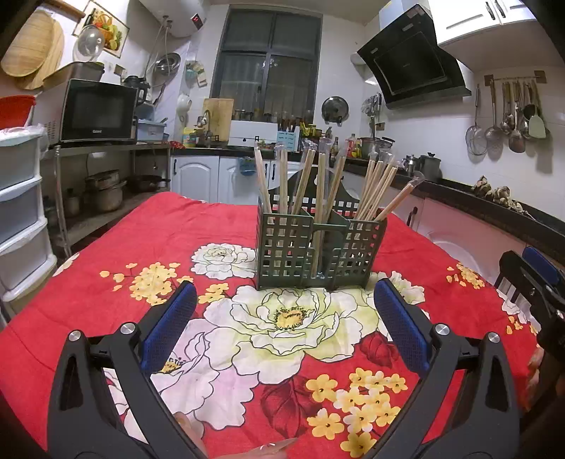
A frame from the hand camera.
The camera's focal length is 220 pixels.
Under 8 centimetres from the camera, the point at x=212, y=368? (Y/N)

N

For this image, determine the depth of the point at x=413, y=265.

about 36.8 centimetres

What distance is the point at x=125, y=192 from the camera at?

about 122.1 centimetres

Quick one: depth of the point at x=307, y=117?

about 211.7 centimetres

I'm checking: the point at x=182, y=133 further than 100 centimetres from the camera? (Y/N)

Y

